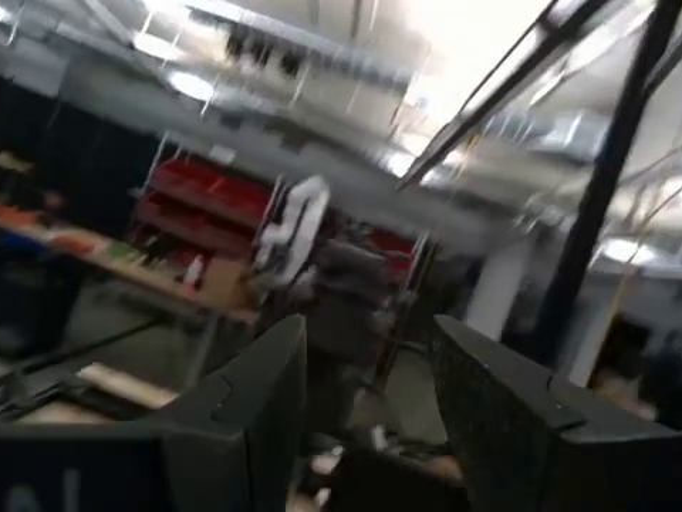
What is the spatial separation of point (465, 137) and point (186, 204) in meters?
2.816

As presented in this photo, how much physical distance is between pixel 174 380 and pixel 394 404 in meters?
2.088

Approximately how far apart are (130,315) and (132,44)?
2.851m

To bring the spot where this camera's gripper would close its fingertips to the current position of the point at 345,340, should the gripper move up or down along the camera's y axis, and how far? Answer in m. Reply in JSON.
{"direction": "down", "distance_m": 0.060}

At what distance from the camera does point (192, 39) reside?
4895 mm

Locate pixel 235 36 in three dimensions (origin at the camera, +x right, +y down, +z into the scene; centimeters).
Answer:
(-109.5, -226.8, 473.3)

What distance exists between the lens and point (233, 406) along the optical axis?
63mm

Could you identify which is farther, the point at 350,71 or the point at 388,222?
the point at 388,222

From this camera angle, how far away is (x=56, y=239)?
9.388ft

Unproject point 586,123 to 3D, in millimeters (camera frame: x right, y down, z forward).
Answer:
(2150, -1166, 4053)

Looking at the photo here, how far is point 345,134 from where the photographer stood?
507.6cm

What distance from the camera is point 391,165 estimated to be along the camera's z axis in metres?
5.142

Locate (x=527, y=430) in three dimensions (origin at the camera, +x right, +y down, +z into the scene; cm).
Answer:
(2.6, 2.5, 6.5)

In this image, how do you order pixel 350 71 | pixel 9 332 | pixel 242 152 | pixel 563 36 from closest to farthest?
pixel 563 36 < pixel 9 332 < pixel 350 71 < pixel 242 152

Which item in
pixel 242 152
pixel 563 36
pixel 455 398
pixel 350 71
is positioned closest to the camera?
pixel 455 398

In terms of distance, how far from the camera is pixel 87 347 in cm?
326.4

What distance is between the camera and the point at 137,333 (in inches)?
155.70

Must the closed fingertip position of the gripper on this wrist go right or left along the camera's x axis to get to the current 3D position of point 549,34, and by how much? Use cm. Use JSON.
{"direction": "right", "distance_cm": 86.0}

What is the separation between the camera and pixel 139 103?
4.843 m

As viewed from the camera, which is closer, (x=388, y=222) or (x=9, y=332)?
(x=9, y=332)

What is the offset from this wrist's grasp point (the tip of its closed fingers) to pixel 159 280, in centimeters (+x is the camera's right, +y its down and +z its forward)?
(-115.2, 13.7, 277.0)

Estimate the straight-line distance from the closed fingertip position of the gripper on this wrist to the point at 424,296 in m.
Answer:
5.260

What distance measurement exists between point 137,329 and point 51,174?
1.849m

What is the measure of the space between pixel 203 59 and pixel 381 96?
1.947 metres

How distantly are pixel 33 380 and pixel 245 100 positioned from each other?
11.345 feet

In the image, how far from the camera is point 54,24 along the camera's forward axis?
474.6cm
